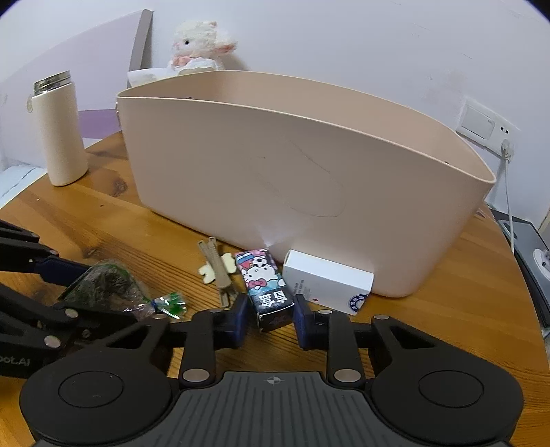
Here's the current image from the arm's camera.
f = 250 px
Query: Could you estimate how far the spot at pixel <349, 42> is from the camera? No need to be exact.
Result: 39 cm
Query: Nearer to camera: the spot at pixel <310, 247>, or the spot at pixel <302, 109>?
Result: The spot at pixel <310, 247>
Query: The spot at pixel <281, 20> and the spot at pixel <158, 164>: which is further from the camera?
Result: The spot at pixel <281, 20>
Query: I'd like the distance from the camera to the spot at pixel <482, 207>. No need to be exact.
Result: 35 cm
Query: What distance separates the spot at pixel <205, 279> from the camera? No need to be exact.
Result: 18 cm
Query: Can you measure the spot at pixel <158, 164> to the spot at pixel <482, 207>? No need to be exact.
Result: 50 cm
